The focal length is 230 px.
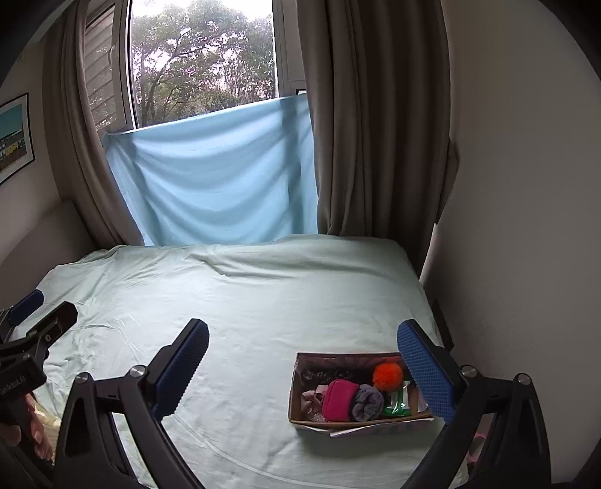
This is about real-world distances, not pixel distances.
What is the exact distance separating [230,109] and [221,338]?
970mm

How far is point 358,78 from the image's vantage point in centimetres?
61.0

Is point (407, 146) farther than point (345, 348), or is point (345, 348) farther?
point (407, 146)

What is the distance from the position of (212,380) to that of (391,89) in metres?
1.126

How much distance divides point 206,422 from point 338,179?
0.909 m

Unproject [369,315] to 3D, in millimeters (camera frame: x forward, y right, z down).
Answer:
(686, 214, 183)

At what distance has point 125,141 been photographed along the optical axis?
0.910m

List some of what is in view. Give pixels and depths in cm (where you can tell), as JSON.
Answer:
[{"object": "small cardboard box", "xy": [296, 384], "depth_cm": 46.2}, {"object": "orange pompom", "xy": [388, 376], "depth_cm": 44.7}, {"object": "pale green sheet", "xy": [244, 301], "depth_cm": 77.9}, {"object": "wall", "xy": [526, 226]}, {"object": "magenta pouch", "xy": [340, 399], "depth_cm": 42.7}, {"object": "blue cloth", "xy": [214, 177], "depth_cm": 108.3}]

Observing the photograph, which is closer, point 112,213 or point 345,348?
point 345,348

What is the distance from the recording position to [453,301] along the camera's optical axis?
2.493ft

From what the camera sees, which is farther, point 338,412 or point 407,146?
point 407,146

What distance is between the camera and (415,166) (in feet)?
2.695

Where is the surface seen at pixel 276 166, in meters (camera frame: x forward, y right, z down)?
(1.047, -0.120, -0.439)

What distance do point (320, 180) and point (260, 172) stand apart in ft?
1.188

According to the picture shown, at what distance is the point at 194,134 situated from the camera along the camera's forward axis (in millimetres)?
940

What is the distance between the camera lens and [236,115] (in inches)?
35.22

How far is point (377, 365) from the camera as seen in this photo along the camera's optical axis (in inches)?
19.59

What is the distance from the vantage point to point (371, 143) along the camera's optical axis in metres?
0.793
